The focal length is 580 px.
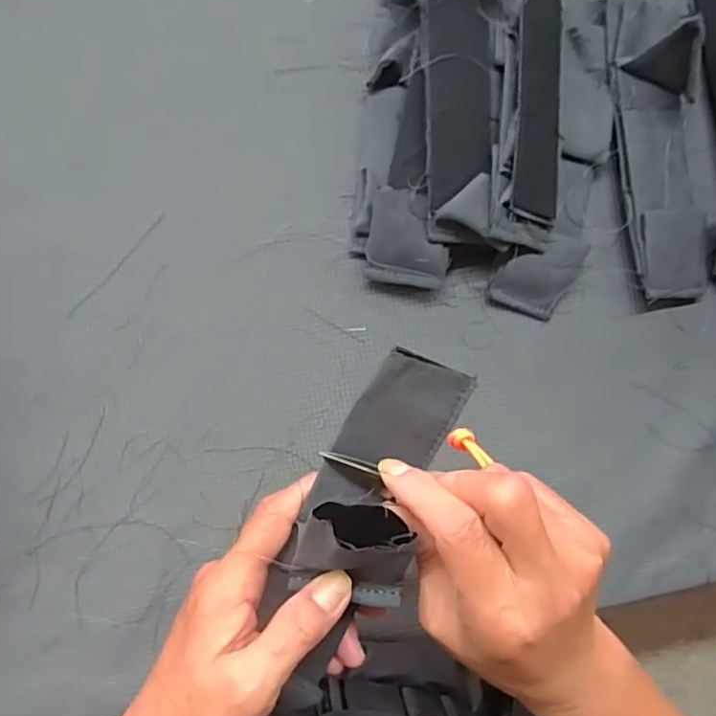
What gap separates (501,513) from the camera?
0.192m

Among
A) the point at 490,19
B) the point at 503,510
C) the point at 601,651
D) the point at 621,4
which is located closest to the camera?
the point at 503,510

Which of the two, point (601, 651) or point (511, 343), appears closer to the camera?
point (601, 651)

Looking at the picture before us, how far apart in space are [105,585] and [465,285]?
289 millimetres

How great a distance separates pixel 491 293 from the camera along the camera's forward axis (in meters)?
0.378

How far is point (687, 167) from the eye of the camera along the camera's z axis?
411 mm

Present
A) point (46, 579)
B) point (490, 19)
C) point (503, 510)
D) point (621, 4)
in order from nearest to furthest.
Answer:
point (503, 510), point (46, 579), point (490, 19), point (621, 4)

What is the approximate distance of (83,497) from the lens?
0.331 meters

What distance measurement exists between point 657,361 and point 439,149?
197 millimetres

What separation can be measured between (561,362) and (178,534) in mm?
266

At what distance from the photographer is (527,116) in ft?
1.170

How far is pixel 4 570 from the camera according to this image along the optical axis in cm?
31.9

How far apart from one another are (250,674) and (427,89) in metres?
0.318

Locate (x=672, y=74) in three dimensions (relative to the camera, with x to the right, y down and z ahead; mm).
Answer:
(189, -169, 389)

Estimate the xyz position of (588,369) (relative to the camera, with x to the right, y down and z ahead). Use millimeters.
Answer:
(147, 9, 388)

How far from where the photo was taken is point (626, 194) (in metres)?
0.391

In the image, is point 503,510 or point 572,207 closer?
point 503,510

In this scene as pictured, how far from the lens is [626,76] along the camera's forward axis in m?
0.393

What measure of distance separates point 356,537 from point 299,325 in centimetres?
18.6

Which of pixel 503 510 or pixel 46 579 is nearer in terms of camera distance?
pixel 503 510

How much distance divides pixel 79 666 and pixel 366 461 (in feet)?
0.769

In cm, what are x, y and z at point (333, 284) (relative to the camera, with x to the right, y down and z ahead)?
(-1.7, -4.4, 36.8)

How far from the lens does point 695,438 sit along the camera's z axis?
1.296 ft
